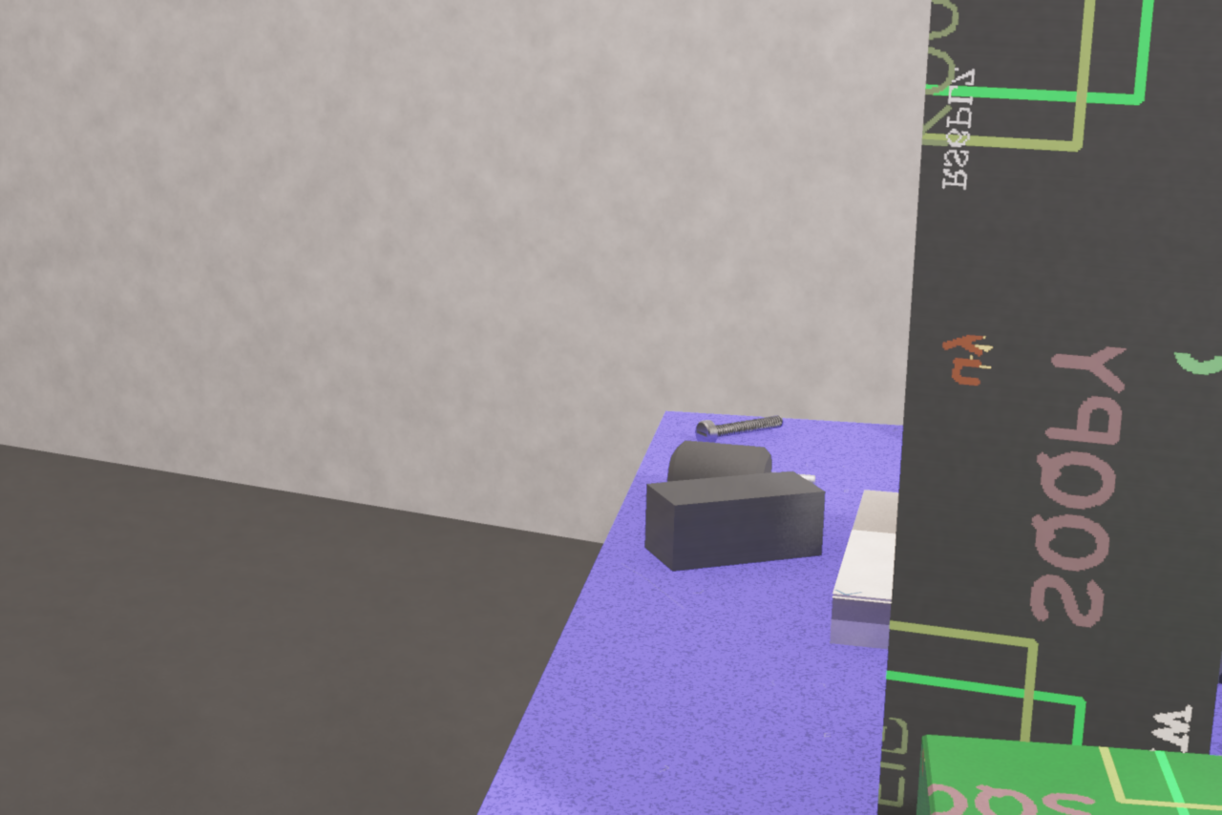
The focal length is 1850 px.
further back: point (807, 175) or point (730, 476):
point (807, 175)
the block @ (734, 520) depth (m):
0.67
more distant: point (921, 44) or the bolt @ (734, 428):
point (921, 44)
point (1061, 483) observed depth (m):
0.36
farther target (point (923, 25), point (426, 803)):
point (923, 25)
